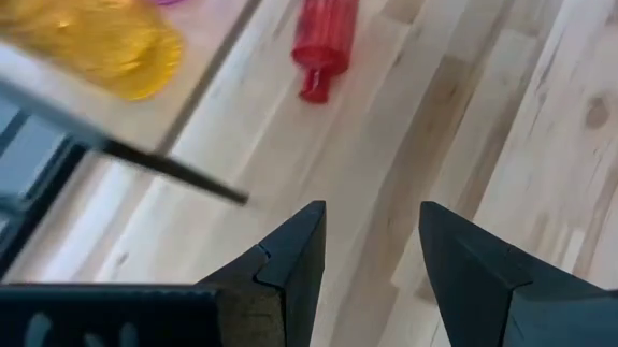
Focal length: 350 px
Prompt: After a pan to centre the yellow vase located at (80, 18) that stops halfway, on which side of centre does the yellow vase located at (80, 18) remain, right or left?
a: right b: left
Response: b

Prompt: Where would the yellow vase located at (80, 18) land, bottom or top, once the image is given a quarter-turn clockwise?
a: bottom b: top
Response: b

